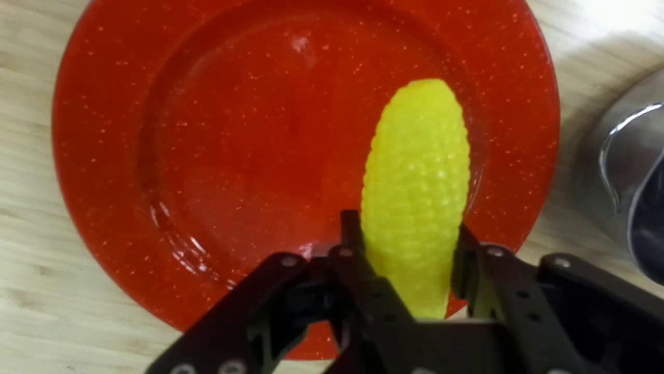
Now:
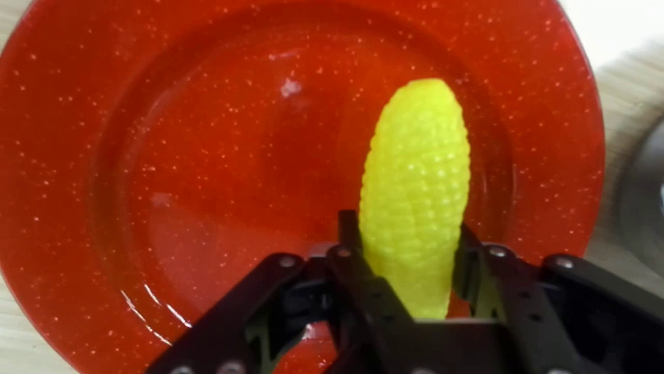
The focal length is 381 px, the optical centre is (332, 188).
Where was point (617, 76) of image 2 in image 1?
[578, 62]
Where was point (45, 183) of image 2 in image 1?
[102, 131]
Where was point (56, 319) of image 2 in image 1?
[105, 244]
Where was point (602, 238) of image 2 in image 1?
[562, 201]
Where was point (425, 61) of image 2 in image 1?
[415, 42]
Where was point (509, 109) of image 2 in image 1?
[482, 86]
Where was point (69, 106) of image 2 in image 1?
[124, 69]
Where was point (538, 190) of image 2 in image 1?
[504, 155]
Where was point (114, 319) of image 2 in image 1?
[150, 248]
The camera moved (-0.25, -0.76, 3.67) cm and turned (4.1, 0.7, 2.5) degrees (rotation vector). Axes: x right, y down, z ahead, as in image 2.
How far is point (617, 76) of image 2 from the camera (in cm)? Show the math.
Match in image 1: (578, 62)
Lens distortion: small
Corrected for the turn = (578, 62) rotated by (-4.1, -0.7, -2.5) degrees = (561, 82)
Disparity in x = 561 − 617 = -56 px
Pixels from centre = 561 − 332 = 229 px
Depth = (focal length × move right − pixels from centre × move ahead) / disparity = (381 × (-0.25) − 229 × 3.67) / (-56) = (-95.25 − 840.43) / (-56) = -935.68 / (-56) = 16.7 cm
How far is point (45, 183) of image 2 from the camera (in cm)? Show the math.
Match in image 1: (102, 131)
Lens distortion: small
Corrected for the turn = (102, 131) rotated by (-4.1, -0.7, -2.5) degrees = (96, 168)
Disparity in x = 96 − 45 = 51 px
Pixels from centre = 96 − 332 = -236 px
Depth = (focal length × move right − pixels from centre × move ahead) / disparity = (381 × (-0.25) − (-236) × 3.67) / 51 = (-95.25 − (-866.12)) / 51 = 770.87 / 51 = 15.1 cm
